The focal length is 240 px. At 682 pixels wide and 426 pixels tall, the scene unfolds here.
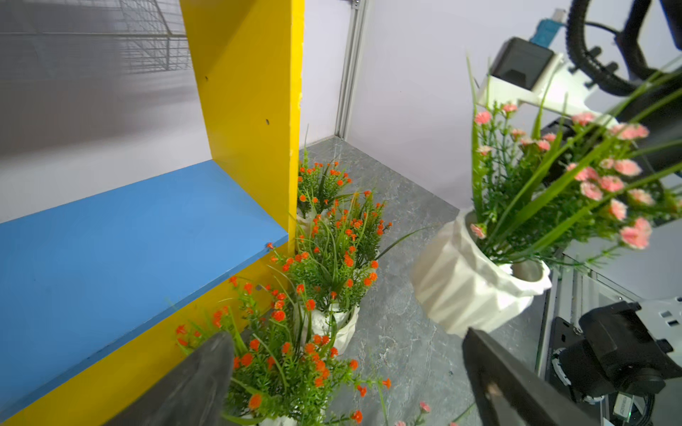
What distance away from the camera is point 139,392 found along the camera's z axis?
29.5cm

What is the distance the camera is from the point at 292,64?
0.190m

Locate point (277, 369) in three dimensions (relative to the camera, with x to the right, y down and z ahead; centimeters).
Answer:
(-5.6, 12.5, 20.1)

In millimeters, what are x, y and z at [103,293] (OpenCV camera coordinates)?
(-225, 73, 223)

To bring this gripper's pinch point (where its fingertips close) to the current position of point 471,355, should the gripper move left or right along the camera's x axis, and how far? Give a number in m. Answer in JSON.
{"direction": "right", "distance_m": 0.048}

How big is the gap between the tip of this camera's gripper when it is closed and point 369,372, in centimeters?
30.3

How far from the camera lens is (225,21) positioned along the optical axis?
0.744 ft

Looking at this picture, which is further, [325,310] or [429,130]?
[429,130]

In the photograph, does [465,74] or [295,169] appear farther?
[465,74]

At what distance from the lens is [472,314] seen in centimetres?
19.7

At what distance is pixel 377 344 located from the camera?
1.227 feet

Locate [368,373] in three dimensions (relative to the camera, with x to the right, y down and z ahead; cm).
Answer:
(3.5, 22.0, 34.3)

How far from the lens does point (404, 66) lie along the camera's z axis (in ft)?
2.144

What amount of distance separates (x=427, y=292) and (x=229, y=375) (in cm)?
17.7

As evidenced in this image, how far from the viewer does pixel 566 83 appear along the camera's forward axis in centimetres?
17.0

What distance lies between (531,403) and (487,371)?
1.9 cm

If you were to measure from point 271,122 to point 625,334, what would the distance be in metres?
0.475

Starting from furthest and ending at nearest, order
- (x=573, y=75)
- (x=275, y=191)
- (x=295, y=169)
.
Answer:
(x=275, y=191) > (x=295, y=169) > (x=573, y=75)

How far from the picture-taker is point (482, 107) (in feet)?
0.595

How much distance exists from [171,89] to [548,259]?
614 millimetres

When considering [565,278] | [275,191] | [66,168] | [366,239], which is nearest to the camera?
[275,191]

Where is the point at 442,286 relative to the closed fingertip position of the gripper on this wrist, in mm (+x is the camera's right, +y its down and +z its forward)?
(85, 11, 112)

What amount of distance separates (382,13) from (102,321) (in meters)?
0.797

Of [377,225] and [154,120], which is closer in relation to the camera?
[377,225]

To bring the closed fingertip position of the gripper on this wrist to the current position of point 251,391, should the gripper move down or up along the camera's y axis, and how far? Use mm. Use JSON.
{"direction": "down", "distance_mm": 78}

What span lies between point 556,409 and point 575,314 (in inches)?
24.06

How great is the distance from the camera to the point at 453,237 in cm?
20.6
